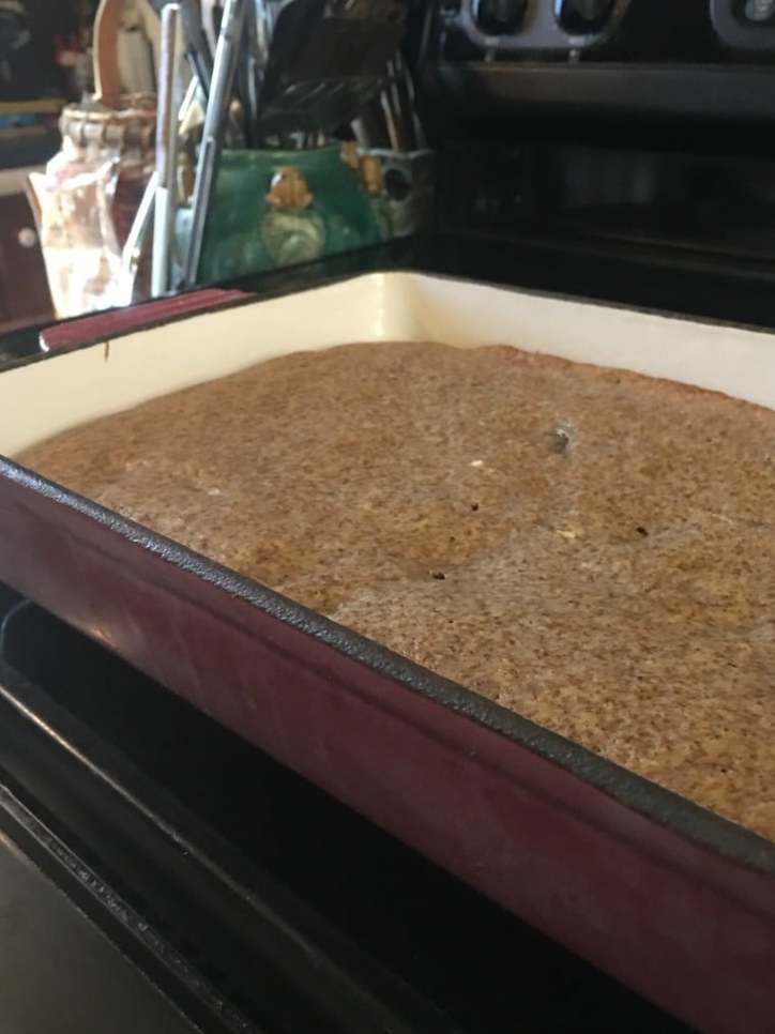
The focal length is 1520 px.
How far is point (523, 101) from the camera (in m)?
1.088
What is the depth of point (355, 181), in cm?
120.5
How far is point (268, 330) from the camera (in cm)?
105.2
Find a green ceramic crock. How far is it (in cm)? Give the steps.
Location: (304, 221)
Edge pixels: (176, 236), (430, 182)
Size in pixels = √((430 - 176)² + (236 - 182)²) = 260 px
Real size ≈ 20.0 cm
Depth = focal length × real size / size in pixels = 1520 × 20.0 / 260 = 116.9 cm
